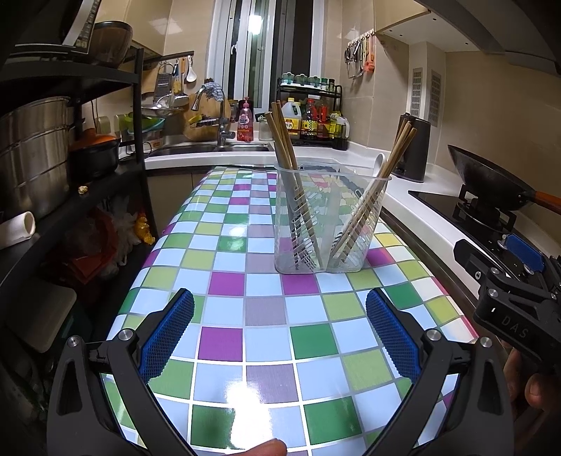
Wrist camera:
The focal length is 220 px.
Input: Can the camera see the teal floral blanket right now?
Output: no
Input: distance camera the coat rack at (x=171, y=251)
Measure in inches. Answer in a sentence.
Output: I'd need a view that shows the coat rack, and this one doesn't.
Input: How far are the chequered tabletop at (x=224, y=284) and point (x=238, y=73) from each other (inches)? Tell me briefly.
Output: Roughly 58.0 inches.
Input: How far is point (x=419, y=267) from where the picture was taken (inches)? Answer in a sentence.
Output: I'd say 12.7 inches.
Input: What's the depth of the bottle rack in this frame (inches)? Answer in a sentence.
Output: It's roughly 45.5 inches from the lens.
